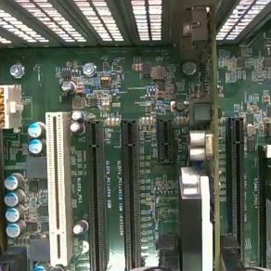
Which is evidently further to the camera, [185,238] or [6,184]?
[6,184]

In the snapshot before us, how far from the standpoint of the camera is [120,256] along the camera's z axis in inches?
8.78

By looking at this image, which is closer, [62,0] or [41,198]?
[62,0]

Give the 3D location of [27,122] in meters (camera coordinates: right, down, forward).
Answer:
(-0.063, -0.008, 0.223)

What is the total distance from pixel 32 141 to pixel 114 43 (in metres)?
0.073

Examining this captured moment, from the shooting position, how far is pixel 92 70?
21.9cm

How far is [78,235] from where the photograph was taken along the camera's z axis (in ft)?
0.731

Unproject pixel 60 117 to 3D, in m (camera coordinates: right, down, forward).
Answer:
(-0.041, -0.010, 0.208)

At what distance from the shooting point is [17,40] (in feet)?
0.655

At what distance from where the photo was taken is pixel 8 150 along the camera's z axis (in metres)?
0.225

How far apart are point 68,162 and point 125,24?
9.0 centimetres

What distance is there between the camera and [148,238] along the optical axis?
221 mm

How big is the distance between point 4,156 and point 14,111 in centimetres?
3.4

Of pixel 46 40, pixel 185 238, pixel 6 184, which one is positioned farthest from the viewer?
pixel 6 184

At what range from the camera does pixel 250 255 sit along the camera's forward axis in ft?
0.709

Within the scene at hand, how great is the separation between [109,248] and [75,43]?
121 millimetres

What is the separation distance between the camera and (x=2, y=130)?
22.5 centimetres
